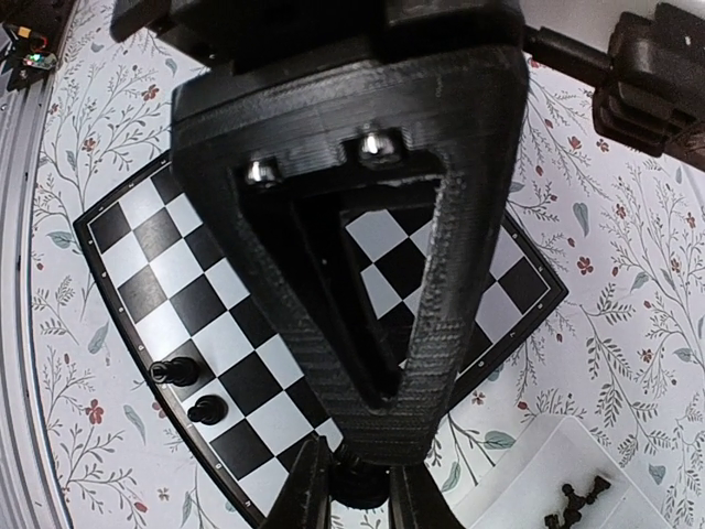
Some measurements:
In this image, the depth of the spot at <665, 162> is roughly 32.2 centimetres.
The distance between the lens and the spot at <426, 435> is 7.4 centimetres.
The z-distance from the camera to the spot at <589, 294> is 27.2 centimetres.
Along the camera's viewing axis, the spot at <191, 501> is 21.2 centimetres out.
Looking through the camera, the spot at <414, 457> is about 7.6 centimetres away.
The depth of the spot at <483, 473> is 23.1 centimetres.
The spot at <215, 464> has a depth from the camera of 20.8 centimetres.
